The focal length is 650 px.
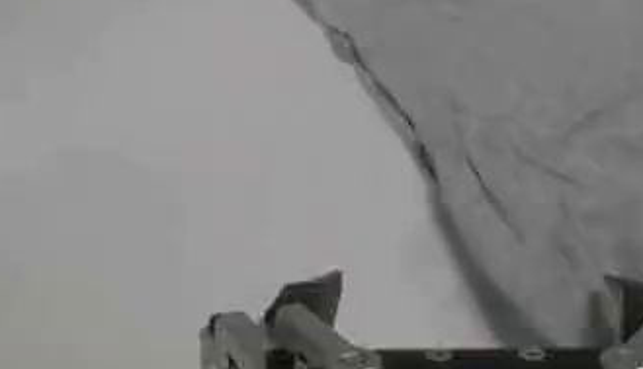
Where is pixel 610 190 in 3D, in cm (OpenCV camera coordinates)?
(12.6, 0.3, 26.6)

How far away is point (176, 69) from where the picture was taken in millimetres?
398

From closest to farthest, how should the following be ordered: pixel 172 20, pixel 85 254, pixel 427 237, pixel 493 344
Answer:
pixel 493 344 → pixel 427 237 → pixel 85 254 → pixel 172 20

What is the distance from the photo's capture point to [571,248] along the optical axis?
0.830ft

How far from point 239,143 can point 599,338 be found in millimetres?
200

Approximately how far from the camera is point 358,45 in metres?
0.373

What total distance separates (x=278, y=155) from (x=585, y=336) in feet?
0.563

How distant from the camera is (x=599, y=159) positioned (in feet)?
0.913

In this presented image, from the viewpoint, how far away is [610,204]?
0.262 m

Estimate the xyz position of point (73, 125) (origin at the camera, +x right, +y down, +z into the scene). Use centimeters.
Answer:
(-13.5, -3.4, 38.4)

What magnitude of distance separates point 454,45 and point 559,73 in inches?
2.49

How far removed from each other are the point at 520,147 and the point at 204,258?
0.498 feet

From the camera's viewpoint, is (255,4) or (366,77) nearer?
(366,77)

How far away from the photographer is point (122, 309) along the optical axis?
294 mm

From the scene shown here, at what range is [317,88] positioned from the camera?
35.8 cm

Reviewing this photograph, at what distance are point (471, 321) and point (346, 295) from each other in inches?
2.07

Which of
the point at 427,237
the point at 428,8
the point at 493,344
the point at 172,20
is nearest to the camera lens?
the point at 493,344

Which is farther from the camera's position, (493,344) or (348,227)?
(348,227)

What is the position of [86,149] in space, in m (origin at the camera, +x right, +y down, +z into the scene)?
(-0.122, -0.020, 0.367)

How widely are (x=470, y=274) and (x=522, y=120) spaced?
0.088 m

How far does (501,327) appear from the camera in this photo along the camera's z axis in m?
0.243

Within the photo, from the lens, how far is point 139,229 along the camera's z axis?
12.67 inches

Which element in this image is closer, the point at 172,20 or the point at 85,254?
the point at 85,254
